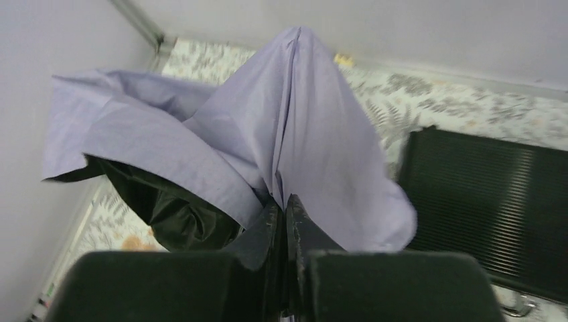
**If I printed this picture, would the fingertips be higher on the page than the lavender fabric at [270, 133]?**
no

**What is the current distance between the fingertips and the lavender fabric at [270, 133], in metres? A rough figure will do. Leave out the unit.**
0.03

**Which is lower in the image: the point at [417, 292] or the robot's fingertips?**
the point at [417, 292]

